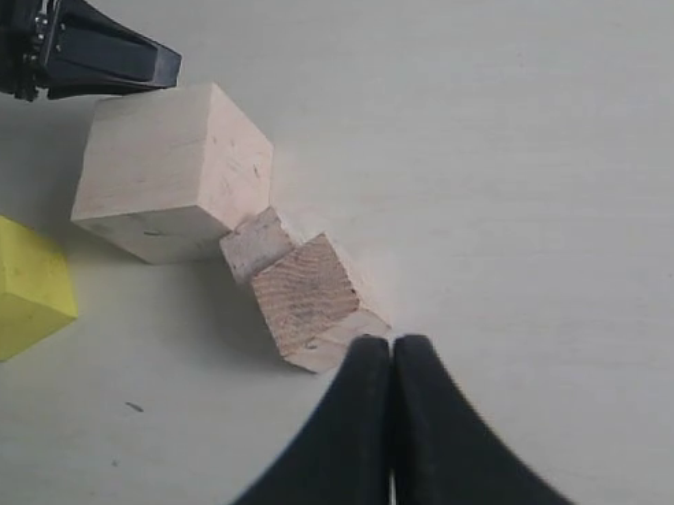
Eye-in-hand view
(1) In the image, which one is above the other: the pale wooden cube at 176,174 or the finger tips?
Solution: the pale wooden cube at 176,174
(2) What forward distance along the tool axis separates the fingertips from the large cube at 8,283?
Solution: 25.9 cm
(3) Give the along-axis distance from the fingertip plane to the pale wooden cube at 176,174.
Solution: 25.0 cm
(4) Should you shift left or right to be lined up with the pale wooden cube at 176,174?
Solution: left
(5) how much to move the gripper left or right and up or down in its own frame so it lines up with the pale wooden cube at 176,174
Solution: left 11.1 cm; down 4.2 cm
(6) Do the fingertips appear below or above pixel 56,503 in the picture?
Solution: above
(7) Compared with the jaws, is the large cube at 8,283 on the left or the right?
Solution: left
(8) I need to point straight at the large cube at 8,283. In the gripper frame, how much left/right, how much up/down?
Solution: left 21.8 cm; down 11.3 cm
